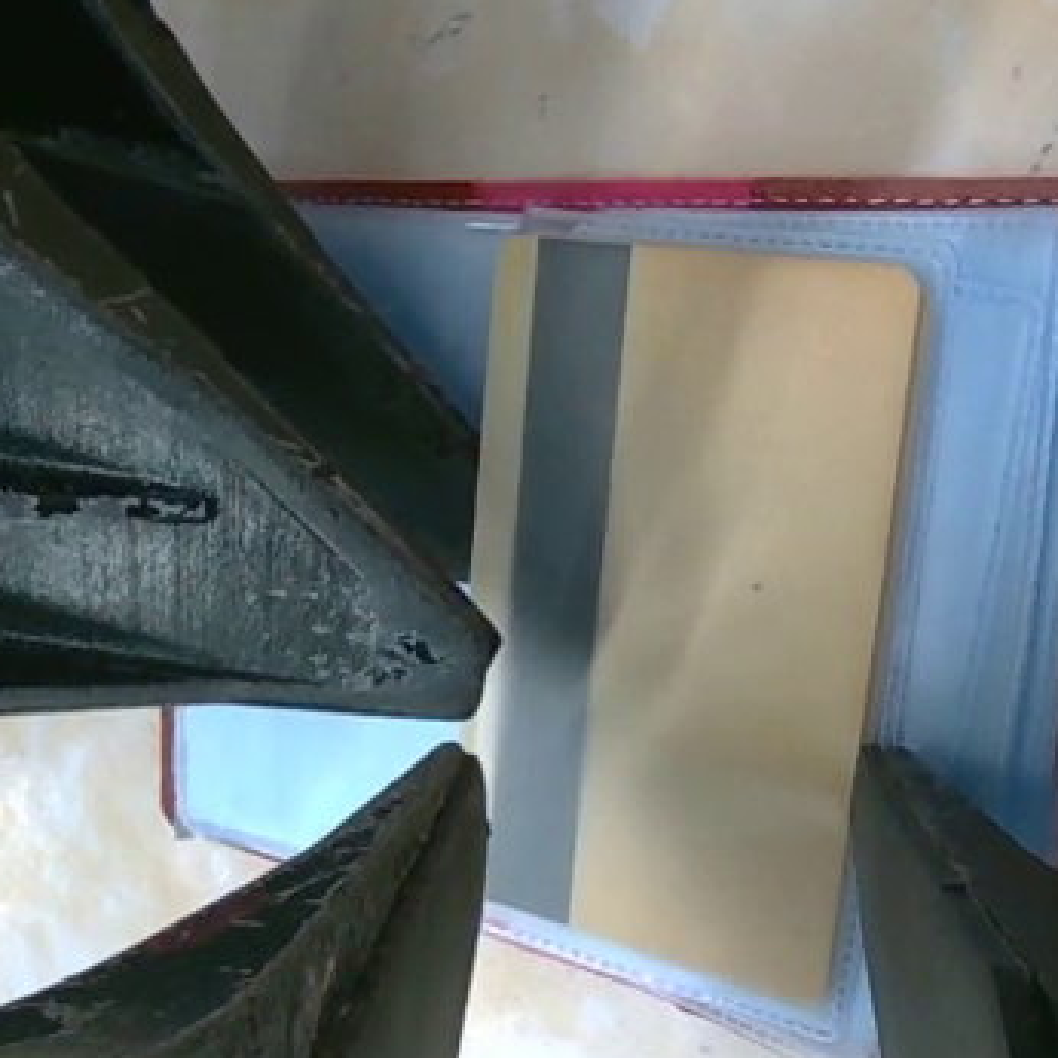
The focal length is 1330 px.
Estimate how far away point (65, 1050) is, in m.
0.067
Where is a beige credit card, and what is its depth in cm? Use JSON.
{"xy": [695, 368], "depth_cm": 15.6}
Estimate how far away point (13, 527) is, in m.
0.136
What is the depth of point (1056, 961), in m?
0.085
